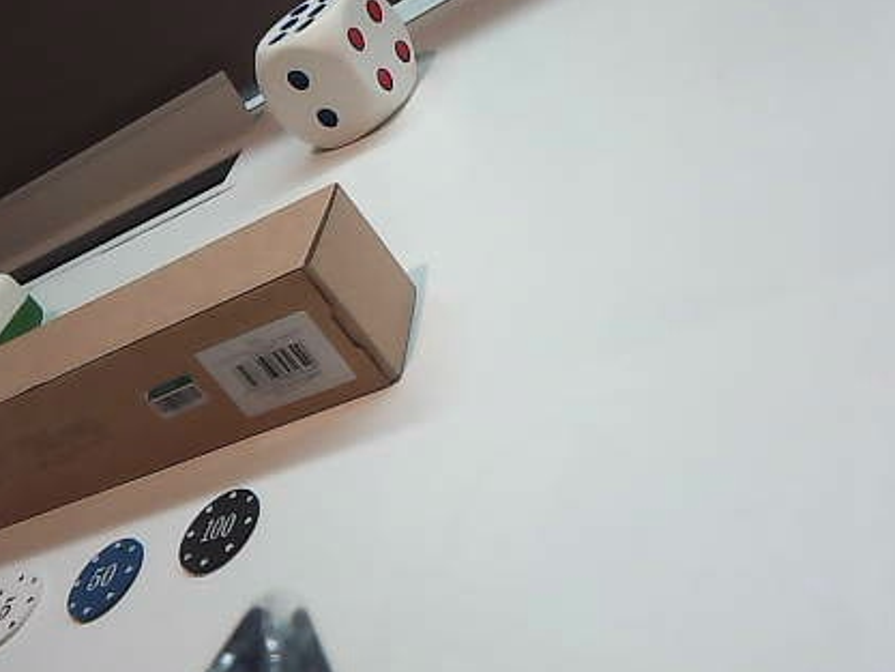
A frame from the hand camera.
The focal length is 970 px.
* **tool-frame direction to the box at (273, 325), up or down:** down
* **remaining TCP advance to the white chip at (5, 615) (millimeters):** 220
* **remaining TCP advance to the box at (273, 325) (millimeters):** 256
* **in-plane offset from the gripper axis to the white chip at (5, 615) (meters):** left 0.16 / down 0.30
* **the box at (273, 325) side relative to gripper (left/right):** left
